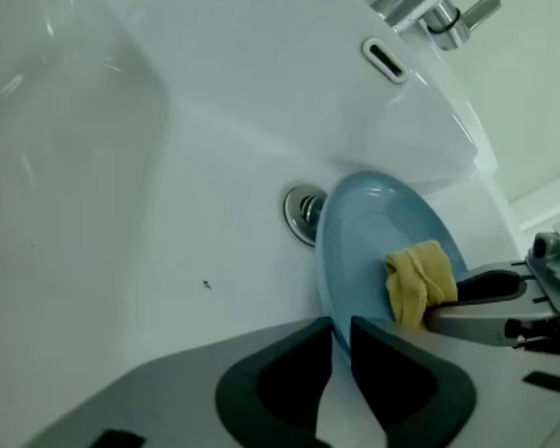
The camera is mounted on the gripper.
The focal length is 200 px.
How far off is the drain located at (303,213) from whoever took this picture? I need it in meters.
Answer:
0.169
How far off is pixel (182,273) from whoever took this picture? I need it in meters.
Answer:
0.110
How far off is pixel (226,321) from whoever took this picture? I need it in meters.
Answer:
0.112
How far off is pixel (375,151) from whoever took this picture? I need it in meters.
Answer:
0.197
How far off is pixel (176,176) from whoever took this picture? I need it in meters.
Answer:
0.127
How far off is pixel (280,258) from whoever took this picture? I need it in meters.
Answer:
0.147
